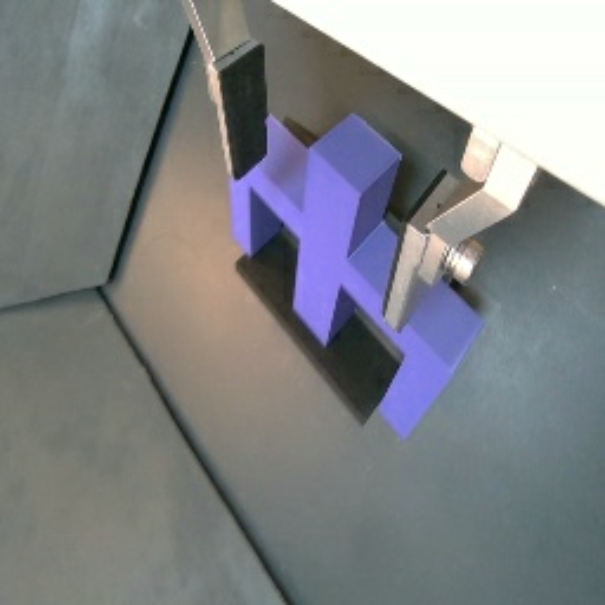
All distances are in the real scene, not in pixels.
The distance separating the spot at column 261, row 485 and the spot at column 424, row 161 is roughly 22.5 centimetres.
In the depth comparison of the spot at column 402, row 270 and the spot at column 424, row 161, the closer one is the spot at column 402, row 270.
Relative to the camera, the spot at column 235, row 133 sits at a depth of 15.3 centimetres.
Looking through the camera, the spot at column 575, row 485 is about 20.0 centimetres away.
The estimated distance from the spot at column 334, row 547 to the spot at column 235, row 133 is 23.4 centimetres.
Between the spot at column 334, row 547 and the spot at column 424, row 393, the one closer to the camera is the spot at column 424, row 393.
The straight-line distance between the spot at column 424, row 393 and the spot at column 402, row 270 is 8.5 centimetres.
